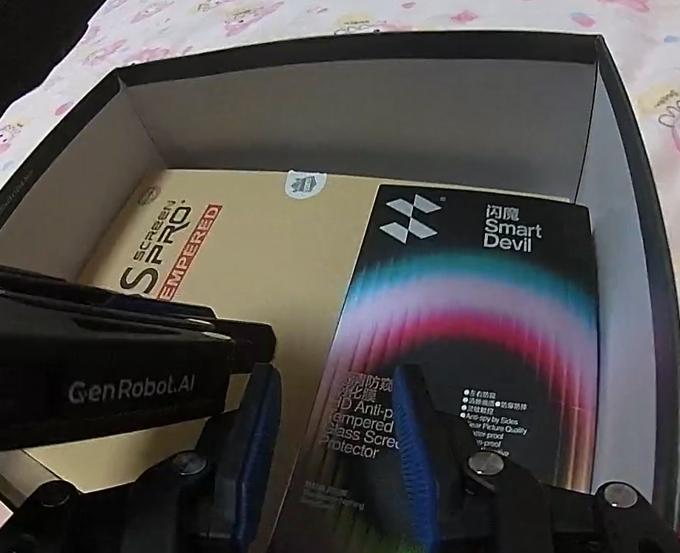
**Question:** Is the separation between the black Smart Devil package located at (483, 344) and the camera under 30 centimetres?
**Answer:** Yep.

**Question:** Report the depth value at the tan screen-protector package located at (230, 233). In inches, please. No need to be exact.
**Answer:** I'd estimate 10 inches.

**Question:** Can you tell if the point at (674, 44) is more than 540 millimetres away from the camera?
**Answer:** Nope.

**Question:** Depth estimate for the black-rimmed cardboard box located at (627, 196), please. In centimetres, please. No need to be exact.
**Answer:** I'd estimate 13 centimetres.

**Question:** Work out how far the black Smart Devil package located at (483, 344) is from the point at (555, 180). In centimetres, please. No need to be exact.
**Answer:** They're about 12 centimetres apart.

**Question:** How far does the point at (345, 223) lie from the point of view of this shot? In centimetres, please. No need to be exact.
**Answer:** Roughly 24 centimetres.

